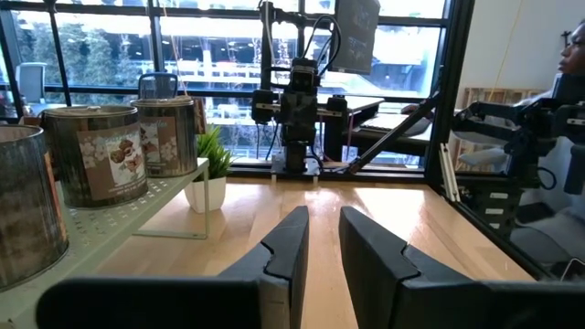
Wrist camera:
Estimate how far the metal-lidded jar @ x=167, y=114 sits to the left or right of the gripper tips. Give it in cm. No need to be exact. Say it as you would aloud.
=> Sixteen centimetres to the left
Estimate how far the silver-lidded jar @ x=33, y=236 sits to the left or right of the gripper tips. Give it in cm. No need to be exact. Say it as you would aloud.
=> Seventeen centimetres to the left
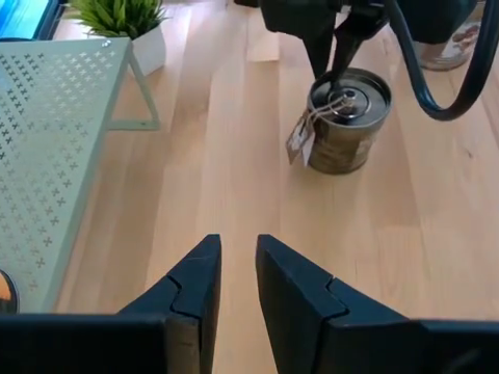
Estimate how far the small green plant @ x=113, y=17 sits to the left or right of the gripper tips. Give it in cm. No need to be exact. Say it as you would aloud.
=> Twelve centimetres to the left
